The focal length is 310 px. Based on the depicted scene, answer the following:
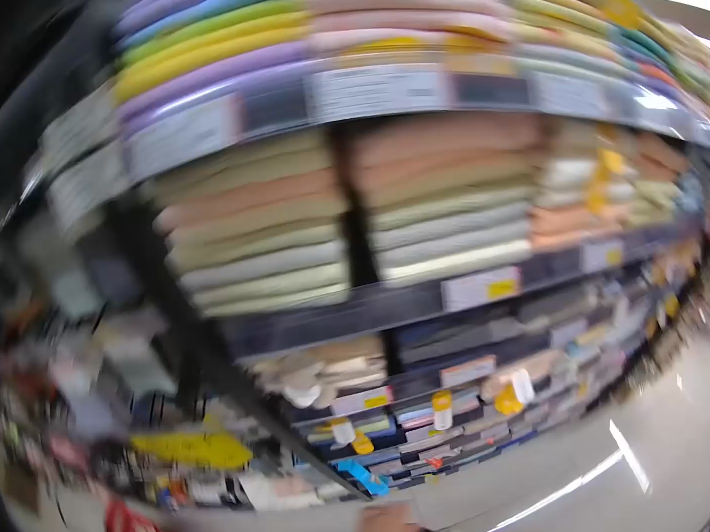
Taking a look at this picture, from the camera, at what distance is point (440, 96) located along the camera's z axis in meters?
0.20

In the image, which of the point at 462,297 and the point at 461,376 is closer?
the point at 462,297

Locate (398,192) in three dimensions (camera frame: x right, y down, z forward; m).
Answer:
(0.040, -0.070, 0.286)

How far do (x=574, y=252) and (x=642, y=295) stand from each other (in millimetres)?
432

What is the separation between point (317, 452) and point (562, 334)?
0.56m

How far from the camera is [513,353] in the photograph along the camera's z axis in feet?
1.53

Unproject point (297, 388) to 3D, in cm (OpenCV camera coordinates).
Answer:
(-9.0, 17.4, 42.1)

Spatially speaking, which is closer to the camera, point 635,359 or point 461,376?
point 461,376

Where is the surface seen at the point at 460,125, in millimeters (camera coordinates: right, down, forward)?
(92, -132, 253)

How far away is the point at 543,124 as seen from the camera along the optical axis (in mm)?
253

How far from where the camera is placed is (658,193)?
0.32m

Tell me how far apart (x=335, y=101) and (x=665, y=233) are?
67.6 cm

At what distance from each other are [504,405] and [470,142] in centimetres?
57.6

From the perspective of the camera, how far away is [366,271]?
0.33 meters

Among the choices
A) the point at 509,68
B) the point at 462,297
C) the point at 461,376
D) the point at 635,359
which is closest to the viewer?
the point at 509,68

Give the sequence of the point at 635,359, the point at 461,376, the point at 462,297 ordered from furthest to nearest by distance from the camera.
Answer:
the point at 635,359 → the point at 461,376 → the point at 462,297

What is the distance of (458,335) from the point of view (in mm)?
409

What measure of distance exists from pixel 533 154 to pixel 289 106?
0.24m

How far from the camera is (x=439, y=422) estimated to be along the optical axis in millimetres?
592

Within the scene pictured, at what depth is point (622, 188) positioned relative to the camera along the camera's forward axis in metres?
0.30

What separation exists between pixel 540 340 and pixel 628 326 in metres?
0.42

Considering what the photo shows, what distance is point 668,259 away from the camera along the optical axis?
445 mm
